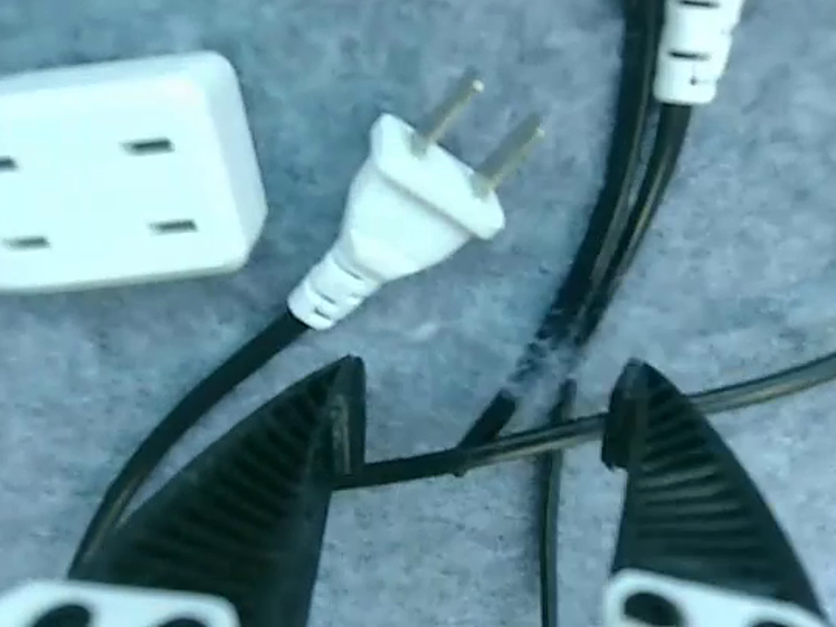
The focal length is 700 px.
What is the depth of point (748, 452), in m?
0.148
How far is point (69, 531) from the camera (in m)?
0.156
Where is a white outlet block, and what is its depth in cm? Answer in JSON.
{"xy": [78, 169], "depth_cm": 9.8}
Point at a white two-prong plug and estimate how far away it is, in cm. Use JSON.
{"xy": [413, 199], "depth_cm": 11.0}
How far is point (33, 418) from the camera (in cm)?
14.2
